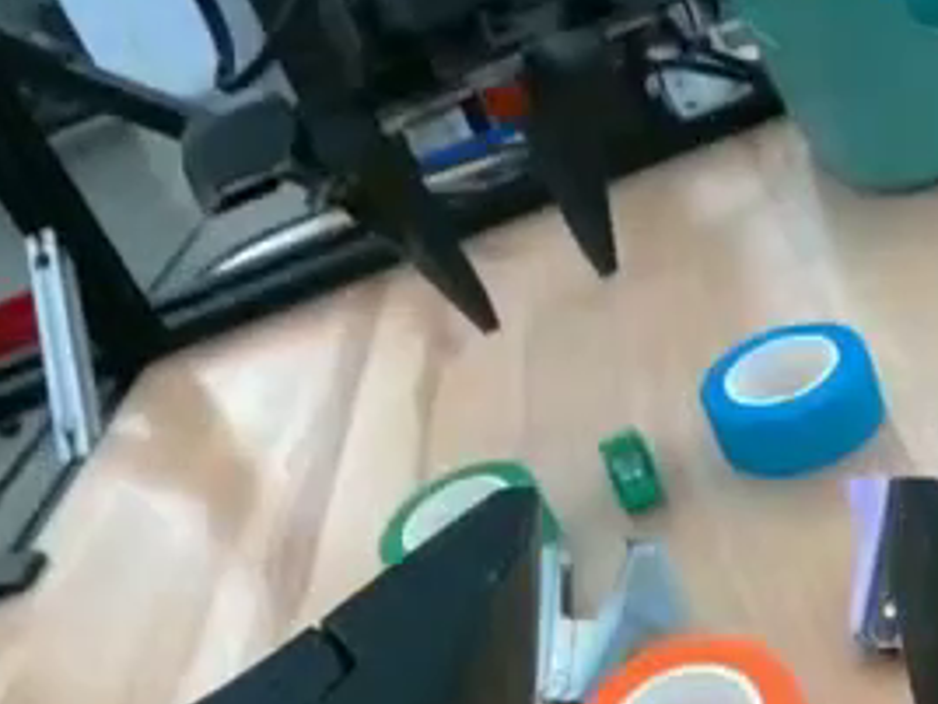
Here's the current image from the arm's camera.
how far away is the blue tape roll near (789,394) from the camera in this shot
42.7 cm.
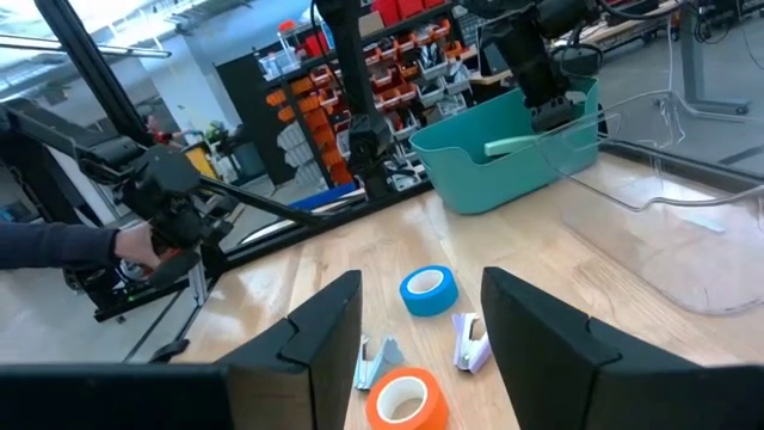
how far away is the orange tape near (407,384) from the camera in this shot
32.1 cm.
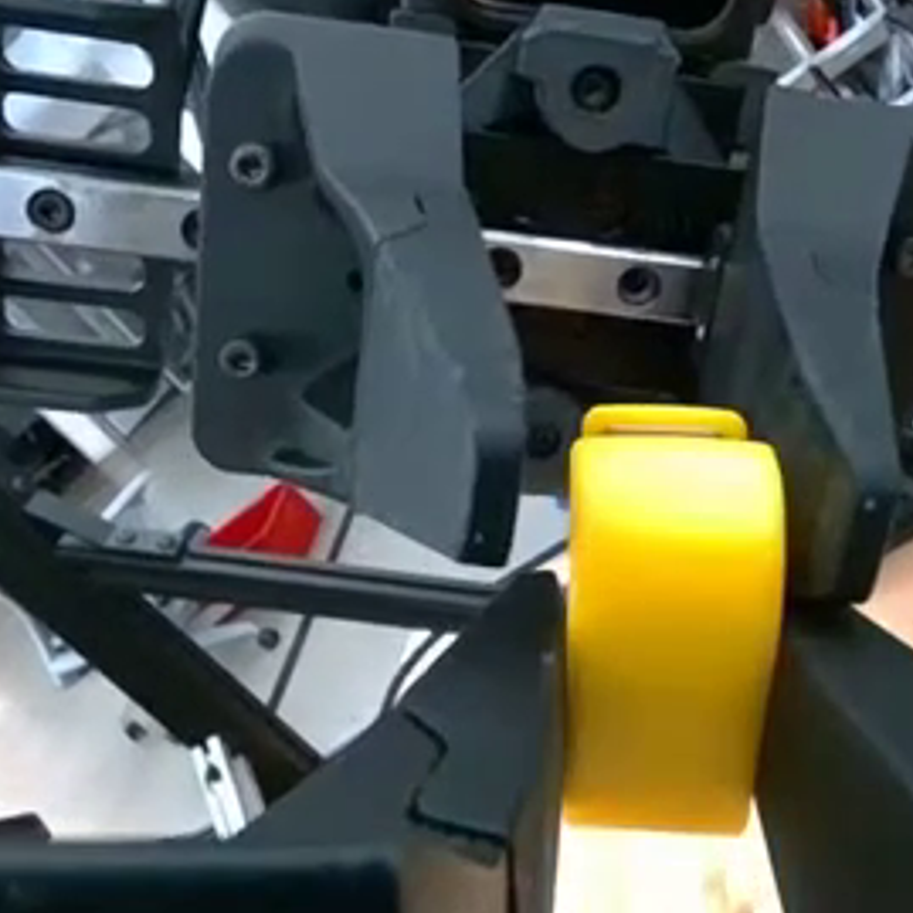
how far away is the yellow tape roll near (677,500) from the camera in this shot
9.0 cm.
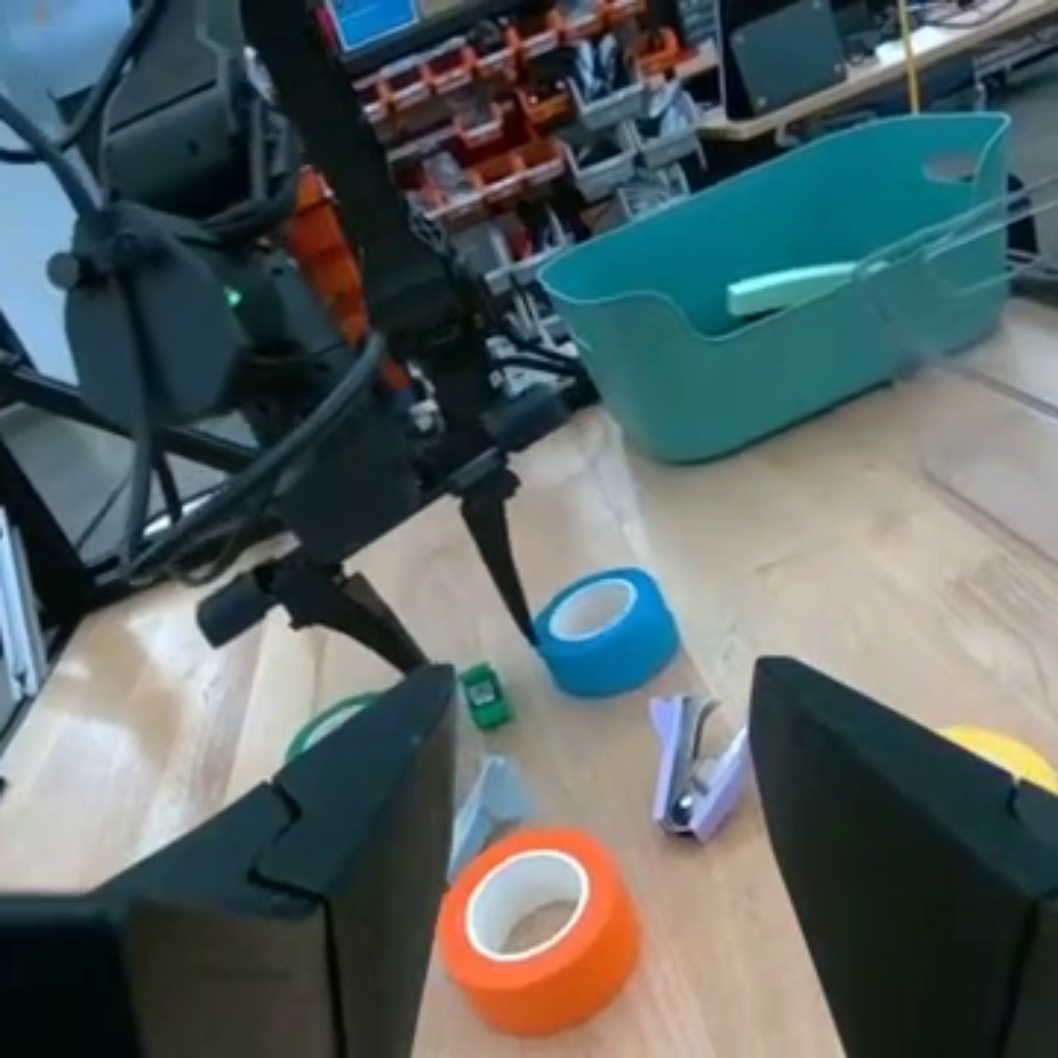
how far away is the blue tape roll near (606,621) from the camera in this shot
45.3 cm.
